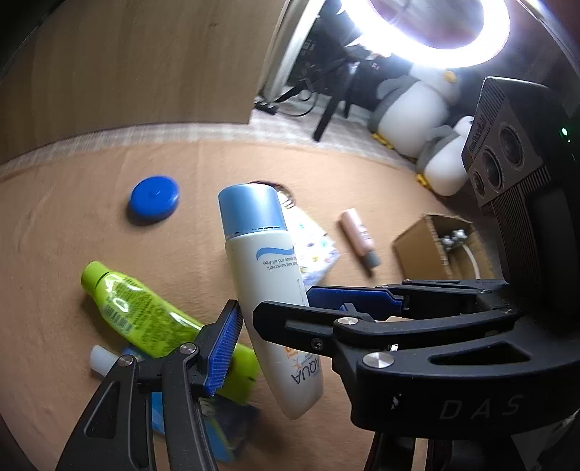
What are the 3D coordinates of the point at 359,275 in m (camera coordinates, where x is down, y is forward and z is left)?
(0.029, 0.225, -0.071)

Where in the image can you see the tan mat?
(73, 236)

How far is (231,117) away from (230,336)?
29.2cm

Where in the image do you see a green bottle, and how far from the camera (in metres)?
[133,308], 0.120 metres

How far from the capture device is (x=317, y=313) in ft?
0.30

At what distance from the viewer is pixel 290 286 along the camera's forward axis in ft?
0.38

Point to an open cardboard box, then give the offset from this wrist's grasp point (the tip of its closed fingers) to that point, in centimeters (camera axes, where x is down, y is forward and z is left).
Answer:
(420, 249), offset (-3.3, 10.3, -15.4)

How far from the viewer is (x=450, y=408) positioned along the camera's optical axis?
1.35 inches

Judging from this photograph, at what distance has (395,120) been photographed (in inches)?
15.27

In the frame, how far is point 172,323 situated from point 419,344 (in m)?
0.14

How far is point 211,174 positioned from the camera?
220 millimetres

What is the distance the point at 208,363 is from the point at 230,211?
78 millimetres

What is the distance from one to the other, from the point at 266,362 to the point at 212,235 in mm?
121

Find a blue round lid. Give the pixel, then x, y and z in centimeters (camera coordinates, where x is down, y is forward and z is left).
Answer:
(154, 197), at (-4.5, 16.9, 12.2)

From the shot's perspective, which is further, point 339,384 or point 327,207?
point 327,207

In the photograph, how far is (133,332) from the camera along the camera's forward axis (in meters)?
0.11

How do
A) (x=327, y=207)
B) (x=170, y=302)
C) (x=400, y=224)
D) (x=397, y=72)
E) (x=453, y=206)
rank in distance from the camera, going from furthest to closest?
(x=453, y=206) → (x=397, y=72) → (x=400, y=224) → (x=327, y=207) → (x=170, y=302)

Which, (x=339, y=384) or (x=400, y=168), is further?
(x=400, y=168)

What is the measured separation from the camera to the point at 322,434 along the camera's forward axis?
5.28 inches

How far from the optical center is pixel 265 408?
0.13m

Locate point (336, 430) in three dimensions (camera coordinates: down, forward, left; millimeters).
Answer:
(154, 139, -39)

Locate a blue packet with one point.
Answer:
[214, 435]
